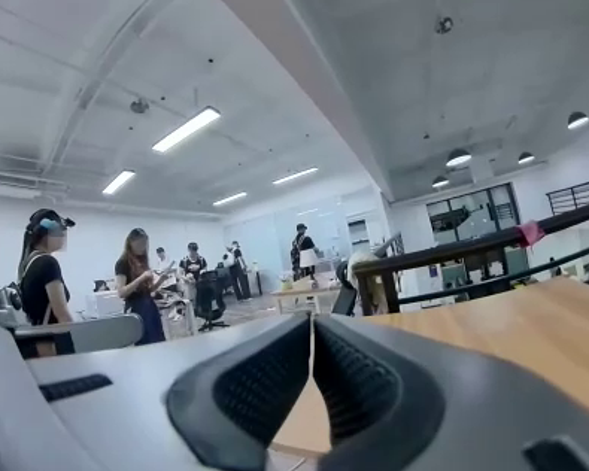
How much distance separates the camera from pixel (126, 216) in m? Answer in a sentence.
Pixel (126, 216) sits about 4.78 m away.

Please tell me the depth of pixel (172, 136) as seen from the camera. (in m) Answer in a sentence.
It's about 2.47 m away.

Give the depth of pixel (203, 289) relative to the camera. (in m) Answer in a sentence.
It's about 3.37 m away.

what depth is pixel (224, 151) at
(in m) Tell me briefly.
4.44 m.

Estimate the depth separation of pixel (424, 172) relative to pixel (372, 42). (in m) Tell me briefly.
Something like 3.20 m.

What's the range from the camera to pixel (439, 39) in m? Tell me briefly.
1.77 m or so.

